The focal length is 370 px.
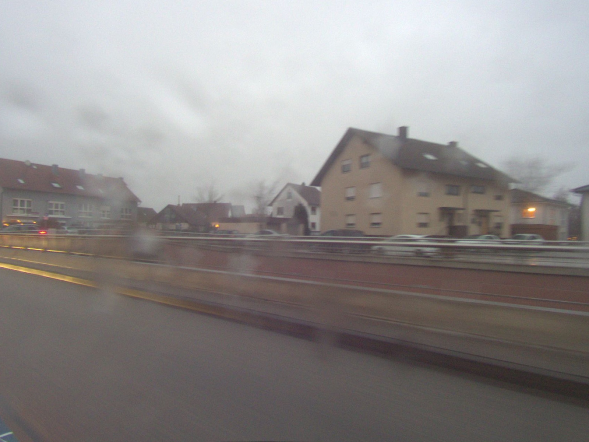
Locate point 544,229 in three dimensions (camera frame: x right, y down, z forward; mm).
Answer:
(27330, 880, 42560)

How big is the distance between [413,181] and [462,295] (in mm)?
21200

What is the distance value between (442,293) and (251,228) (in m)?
25.2

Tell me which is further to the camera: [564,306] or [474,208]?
[474,208]

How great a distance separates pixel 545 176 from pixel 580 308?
19.6ft

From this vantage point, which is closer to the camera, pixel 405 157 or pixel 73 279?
pixel 73 279

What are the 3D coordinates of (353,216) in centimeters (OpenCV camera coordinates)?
(576, -40, 3682)

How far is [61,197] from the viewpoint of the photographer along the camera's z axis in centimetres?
5095

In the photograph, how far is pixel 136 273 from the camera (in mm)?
8741

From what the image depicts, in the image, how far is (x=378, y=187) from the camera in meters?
33.9

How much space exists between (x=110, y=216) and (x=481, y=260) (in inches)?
2565

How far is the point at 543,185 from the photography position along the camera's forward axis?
1438cm

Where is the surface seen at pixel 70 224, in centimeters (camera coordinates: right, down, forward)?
(-3332, 48, 5219)

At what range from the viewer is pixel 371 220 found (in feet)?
113

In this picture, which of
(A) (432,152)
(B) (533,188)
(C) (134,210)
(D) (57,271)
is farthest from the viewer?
(C) (134,210)

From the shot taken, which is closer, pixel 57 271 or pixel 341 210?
pixel 57 271

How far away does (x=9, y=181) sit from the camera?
150 ft

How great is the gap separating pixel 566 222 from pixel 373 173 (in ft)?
125

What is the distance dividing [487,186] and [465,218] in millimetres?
4730

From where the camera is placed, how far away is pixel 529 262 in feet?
14.1

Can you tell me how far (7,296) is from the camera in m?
7.53

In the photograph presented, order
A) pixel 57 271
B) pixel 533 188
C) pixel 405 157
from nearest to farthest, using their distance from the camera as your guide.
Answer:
1. pixel 57 271
2. pixel 533 188
3. pixel 405 157

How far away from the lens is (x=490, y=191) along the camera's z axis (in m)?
37.9
